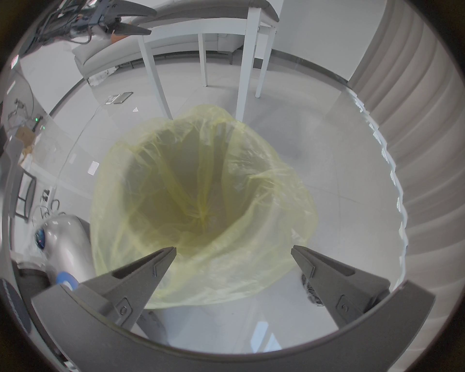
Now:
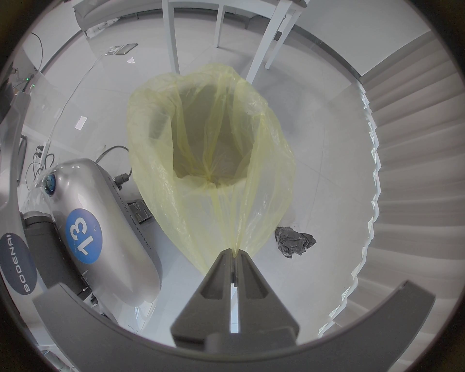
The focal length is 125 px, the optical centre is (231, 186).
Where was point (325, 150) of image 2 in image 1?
[338, 167]
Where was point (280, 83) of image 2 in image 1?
[274, 109]
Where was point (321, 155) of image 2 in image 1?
[336, 173]
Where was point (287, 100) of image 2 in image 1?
[285, 125]
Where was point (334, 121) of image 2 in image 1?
[337, 134]
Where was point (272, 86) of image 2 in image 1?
[266, 114]
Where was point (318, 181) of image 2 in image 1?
[339, 204]
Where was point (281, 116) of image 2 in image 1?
[282, 142]
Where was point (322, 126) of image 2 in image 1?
[327, 142]
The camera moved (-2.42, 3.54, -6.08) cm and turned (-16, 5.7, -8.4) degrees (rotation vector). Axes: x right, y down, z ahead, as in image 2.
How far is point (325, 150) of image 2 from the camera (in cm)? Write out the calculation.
In image 1: (338, 167)
Lens distortion: too large to triangulate
Depth: about 54.1 cm
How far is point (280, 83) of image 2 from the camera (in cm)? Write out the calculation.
In image 1: (274, 109)
Lens distortion: too large to triangulate
Depth: about 53.8 cm
